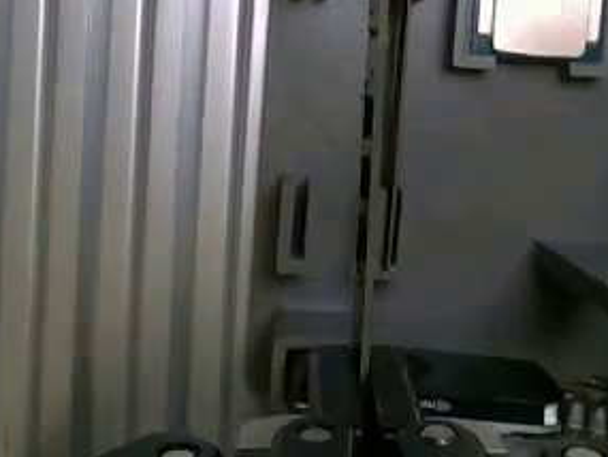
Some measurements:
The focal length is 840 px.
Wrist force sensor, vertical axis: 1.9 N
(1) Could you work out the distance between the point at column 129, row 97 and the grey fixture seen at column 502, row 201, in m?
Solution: 0.160
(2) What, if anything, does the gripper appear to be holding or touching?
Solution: A thin, upright board-like piece
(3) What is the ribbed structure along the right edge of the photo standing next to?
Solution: The ribbed structure is along the left side of the photo, not the right, and it stands next to a grey panel with slots.
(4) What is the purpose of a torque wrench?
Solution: A torque wrench is used to tighten a fastener to a specified torque.
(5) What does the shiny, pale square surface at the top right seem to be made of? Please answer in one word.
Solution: Metal
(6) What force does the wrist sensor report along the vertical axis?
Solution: The wrist sensor reports a vertical force of 1.9 N.
